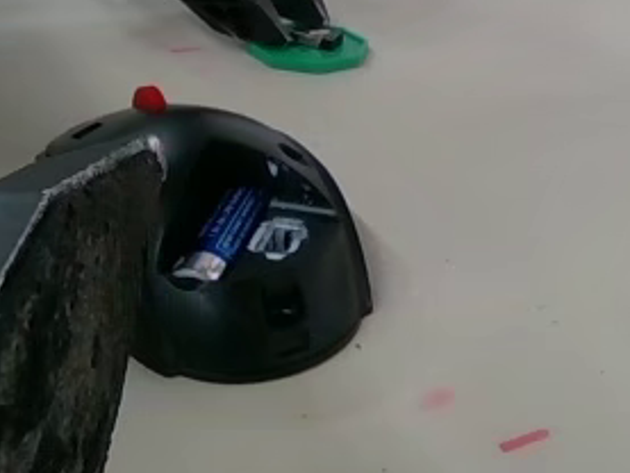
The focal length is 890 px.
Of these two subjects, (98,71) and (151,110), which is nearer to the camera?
(151,110)

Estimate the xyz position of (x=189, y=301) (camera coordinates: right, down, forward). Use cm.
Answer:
(-2.6, 1.3, 18.9)

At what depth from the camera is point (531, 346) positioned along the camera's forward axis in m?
0.205

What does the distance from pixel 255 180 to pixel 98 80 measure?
129 mm

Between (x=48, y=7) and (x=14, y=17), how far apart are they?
17 millimetres

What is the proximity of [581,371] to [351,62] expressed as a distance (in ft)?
0.580

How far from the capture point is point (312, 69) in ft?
1.096

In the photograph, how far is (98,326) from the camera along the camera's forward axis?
0.086 m

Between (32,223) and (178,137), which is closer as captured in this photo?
(32,223)

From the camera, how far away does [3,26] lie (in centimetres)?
35.8

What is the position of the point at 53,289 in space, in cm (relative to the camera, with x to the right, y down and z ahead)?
(-2.1, 0.4, 7.5)

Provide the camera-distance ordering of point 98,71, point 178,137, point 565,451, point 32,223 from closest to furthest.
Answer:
point 32,223
point 565,451
point 178,137
point 98,71

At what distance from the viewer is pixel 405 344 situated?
0.674 ft

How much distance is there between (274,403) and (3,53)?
0.209m

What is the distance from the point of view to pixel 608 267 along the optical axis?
23.2cm

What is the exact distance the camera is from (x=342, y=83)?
0.330 m

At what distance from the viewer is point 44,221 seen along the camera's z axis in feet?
0.243
